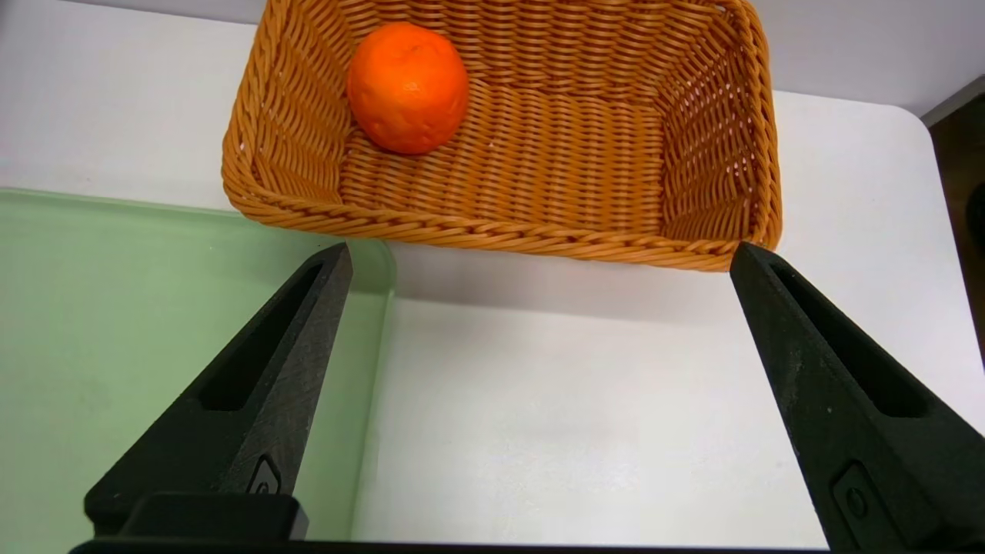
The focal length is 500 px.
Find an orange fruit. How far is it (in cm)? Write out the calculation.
Location: (409, 79)
Opposite edges: (387, 149), (428, 30)
Span in the image = sqrt((428 - 387)^2 + (149 - 30)^2) = 126 px
Actual span: about 7.3 cm
Distance from the camera = focal length * actual span / span in the image = 500 * 7.3 / 126 = 29.0 cm
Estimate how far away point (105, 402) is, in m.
0.292
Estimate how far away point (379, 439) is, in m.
0.301
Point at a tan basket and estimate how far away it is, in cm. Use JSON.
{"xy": [606, 160], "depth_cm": 35.6}
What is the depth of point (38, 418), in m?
0.286
